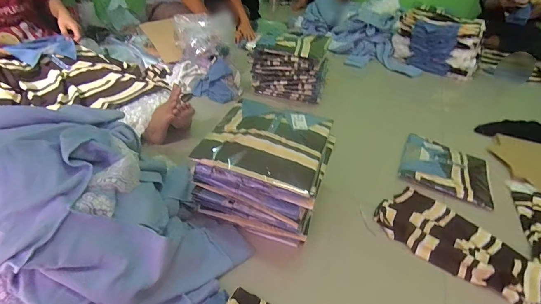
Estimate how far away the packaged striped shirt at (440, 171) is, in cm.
98.8
